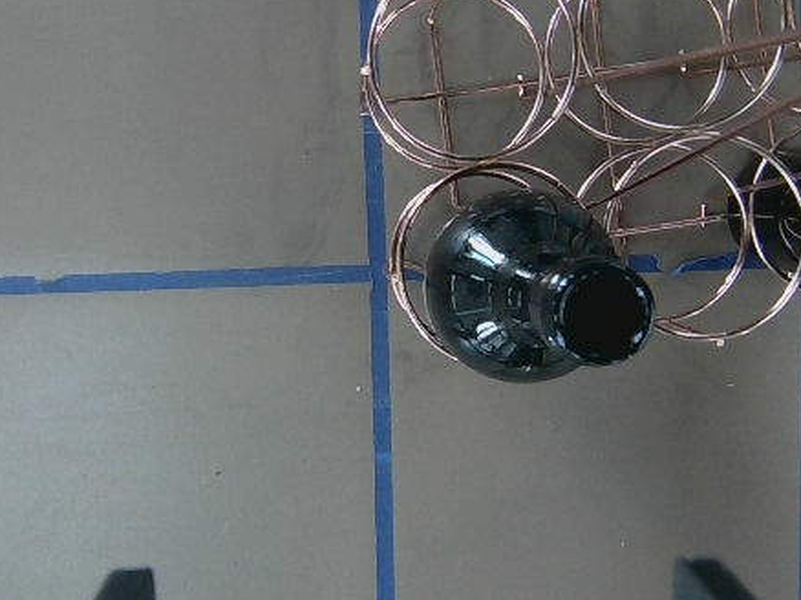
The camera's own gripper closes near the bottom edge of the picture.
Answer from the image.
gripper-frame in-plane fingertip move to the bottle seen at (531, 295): 4.1 centimeters right and 4.3 centimeters up
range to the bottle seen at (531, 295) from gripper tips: 10.6 centimeters
